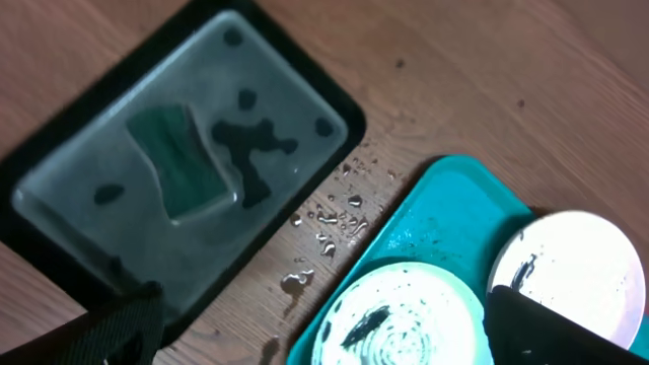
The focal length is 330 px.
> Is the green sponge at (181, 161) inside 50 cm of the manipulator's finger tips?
Yes.
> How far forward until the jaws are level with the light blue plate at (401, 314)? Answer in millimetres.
170
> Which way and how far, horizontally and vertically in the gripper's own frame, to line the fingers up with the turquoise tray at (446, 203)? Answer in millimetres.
131 right, 103 down
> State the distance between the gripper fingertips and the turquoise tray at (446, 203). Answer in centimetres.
29.1
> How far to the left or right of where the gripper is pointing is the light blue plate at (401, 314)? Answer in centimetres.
7.7 right
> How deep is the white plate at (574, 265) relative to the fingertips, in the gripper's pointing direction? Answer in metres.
0.218
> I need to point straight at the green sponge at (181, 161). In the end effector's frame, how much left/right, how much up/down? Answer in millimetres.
130 left, 41 down
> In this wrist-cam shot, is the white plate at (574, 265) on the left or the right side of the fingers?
right
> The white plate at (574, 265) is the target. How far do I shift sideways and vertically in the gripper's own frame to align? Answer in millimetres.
280 right, 171 down
